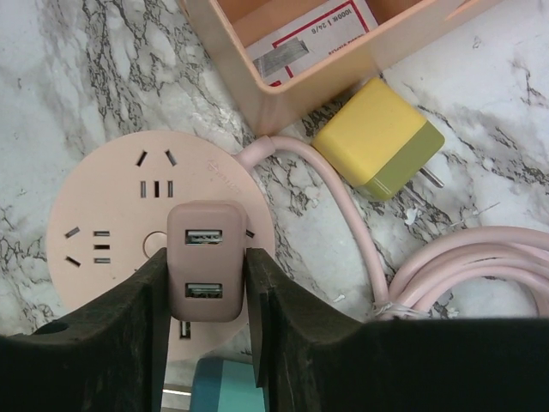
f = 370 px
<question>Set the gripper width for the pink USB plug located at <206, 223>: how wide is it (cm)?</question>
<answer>Roughly 2.6 cm.</answer>
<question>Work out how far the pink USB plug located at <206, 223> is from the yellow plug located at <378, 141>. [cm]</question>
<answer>About 9.2 cm apart.</answer>
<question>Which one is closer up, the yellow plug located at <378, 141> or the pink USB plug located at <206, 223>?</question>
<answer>The closer one is the pink USB plug.</answer>
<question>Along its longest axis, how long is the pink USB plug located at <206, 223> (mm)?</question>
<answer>Roughly 41 mm at its longest.</answer>
